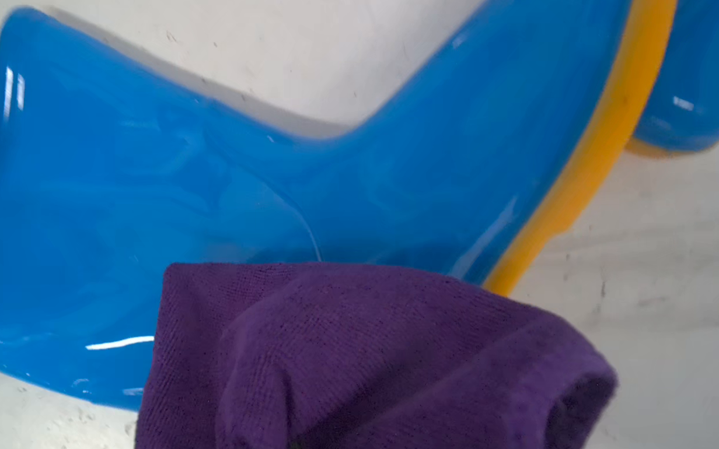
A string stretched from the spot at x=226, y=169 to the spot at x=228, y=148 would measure ten millimetres.
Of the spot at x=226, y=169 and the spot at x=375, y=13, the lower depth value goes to the spot at x=226, y=169.
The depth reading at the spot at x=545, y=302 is two hundred twenty-four millimetres.
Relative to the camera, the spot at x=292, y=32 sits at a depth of two hundred twenty-nine millimetres.
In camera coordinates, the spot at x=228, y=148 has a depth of one hundred ninety-nine millimetres.
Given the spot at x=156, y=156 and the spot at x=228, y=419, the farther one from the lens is the spot at x=156, y=156.
